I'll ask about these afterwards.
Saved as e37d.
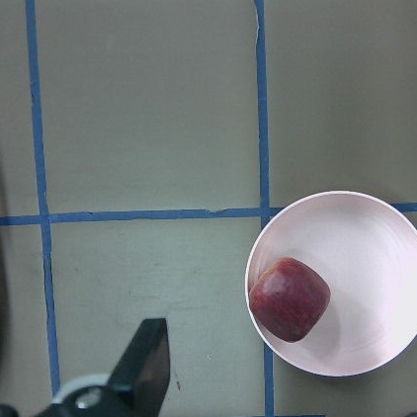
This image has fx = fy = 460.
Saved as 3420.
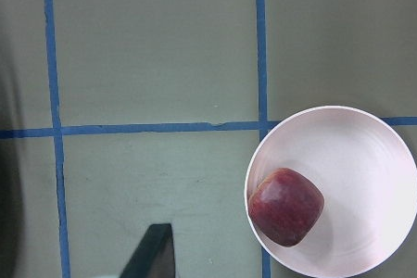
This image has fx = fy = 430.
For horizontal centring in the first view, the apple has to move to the left.
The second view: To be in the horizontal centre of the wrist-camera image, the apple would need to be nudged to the left.
